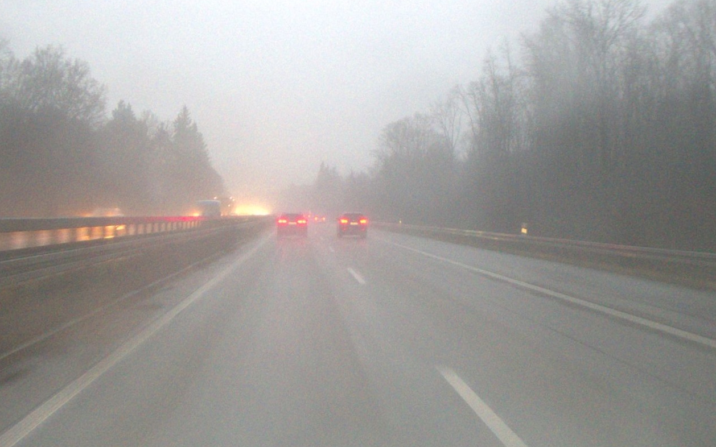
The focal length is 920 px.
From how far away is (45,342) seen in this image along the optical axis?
996cm

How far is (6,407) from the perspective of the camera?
23.4ft

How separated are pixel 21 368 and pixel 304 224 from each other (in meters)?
46.3

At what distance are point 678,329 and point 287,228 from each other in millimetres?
43152

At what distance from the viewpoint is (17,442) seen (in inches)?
242

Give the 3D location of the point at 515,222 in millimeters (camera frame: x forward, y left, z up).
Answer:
(40808, -6964, 52)

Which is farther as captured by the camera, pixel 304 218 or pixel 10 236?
pixel 304 218

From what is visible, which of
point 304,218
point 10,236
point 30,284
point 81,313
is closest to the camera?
point 81,313

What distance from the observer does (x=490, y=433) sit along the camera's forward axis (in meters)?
6.45

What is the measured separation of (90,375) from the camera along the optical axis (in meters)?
8.77

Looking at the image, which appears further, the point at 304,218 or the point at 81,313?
the point at 304,218

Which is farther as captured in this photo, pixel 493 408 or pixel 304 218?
pixel 304 218

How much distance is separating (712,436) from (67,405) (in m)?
4.85

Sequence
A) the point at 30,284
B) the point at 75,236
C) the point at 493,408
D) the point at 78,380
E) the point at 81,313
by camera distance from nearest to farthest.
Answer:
the point at 493,408, the point at 78,380, the point at 81,313, the point at 30,284, the point at 75,236

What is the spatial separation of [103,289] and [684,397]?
10376 millimetres

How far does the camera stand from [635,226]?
4092 cm

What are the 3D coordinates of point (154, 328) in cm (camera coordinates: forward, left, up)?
(1194, 266, -132)

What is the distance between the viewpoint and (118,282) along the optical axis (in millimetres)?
16647

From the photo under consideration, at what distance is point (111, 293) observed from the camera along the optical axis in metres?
14.6

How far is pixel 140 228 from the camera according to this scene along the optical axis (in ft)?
77.1

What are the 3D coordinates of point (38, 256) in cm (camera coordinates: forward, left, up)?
(1423, 500, -49)

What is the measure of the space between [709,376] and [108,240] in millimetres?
13823

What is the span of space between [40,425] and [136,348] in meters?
3.79
